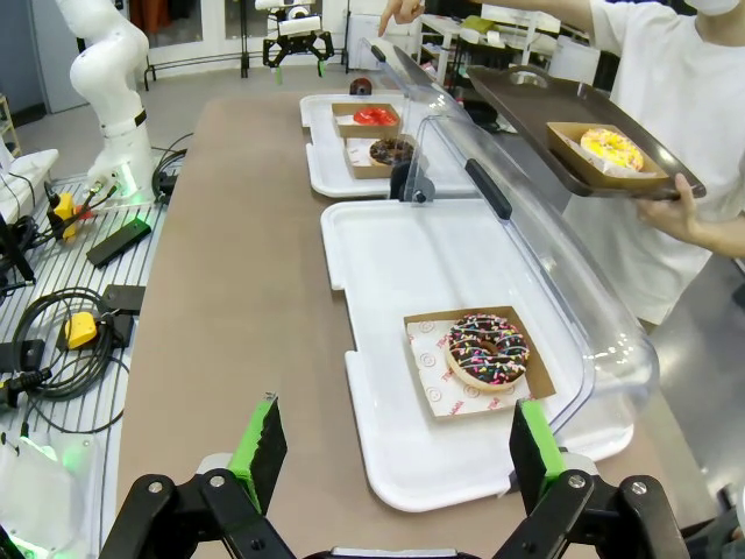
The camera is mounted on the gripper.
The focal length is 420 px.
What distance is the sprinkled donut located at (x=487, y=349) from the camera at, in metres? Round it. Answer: 0.44 metres.
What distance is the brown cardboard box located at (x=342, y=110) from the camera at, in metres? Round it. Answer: 0.93 metres.
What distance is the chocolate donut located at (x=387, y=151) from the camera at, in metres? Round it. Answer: 0.76 metres.
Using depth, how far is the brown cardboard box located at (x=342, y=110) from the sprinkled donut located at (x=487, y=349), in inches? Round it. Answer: 28 inches.
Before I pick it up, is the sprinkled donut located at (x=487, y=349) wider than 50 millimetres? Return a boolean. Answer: True
